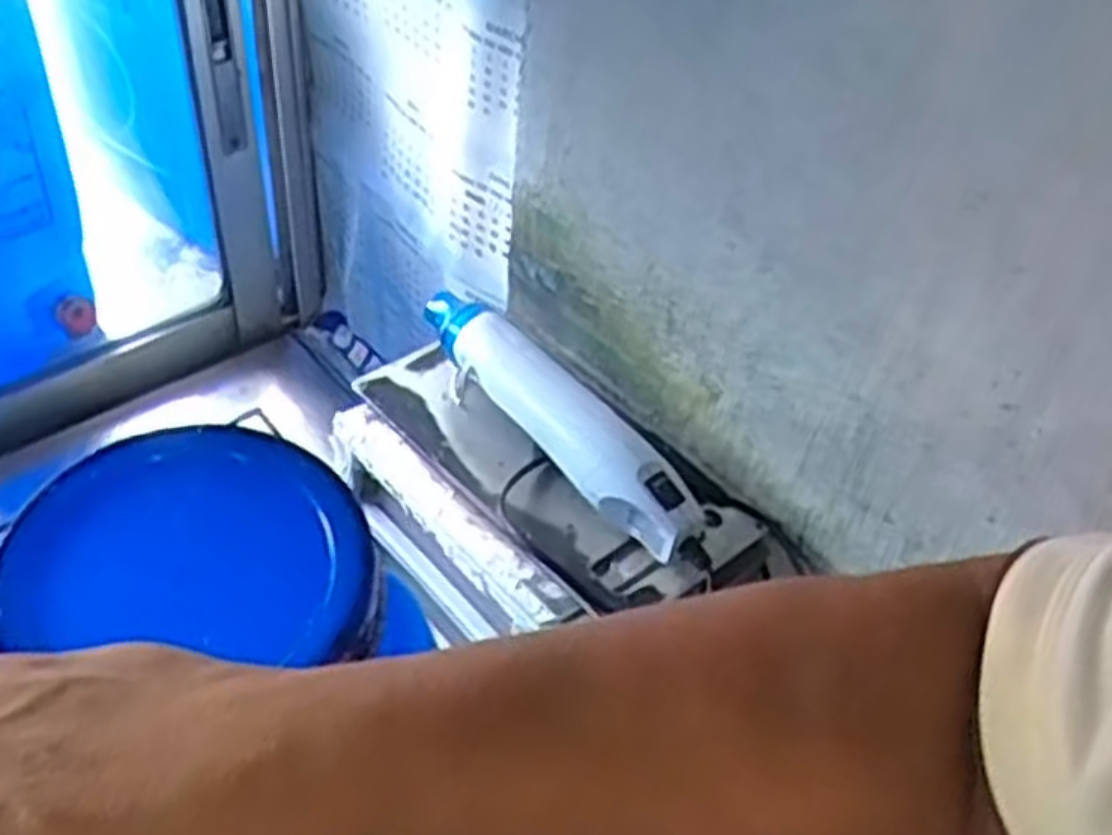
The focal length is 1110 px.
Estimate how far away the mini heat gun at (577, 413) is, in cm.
65.4
